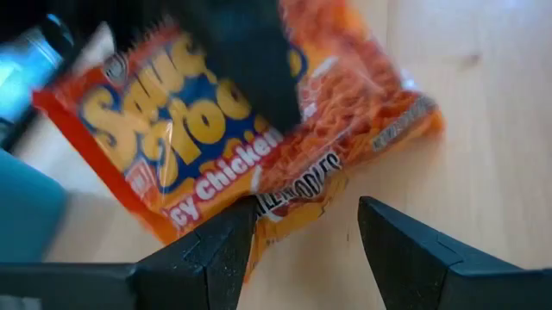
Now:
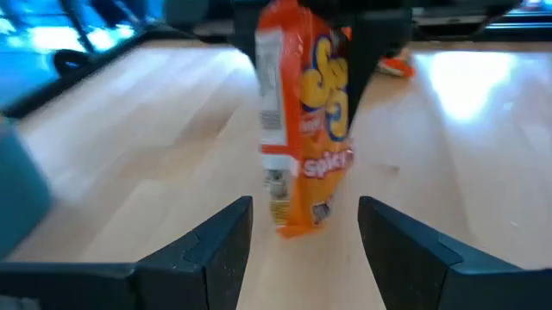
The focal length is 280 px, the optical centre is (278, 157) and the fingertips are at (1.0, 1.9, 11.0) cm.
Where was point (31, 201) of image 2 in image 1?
[38, 205]
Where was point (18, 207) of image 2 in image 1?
[23, 216]
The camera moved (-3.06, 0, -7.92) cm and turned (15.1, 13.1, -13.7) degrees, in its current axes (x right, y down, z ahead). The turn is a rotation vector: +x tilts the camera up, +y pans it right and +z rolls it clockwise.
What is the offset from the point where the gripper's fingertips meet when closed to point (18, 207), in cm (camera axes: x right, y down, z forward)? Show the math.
In image 1: (23, 216)
Lens distortion: small
Without the rotation = (23, 216) rotated by (-15.1, -13.1, 13.7) degrees = (-181, 232)
Disparity in x = -181 - 18 = -199 px
Pixels from centre = -181 - 278 = -459 px
Depth = (focal length · move right - pixels from centre · move ahead) / disparity = (280 · (-3.06) - (-459) · (-7.92)) / (-199) = (-856.8 - 3635.28) / (-199) = -4492.08 / (-199) = 22.6 cm
Right of the camera ≈ -21.2 cm
Down from the camera ≈ 4.1 cm
Offset = (right, down, depth) - fingertips = (-21.2, 4.1, 22.6) - (1.0, 1.9, 11.0) = (-22.2, 2.2, 11.6) cm
Between the fingers? no
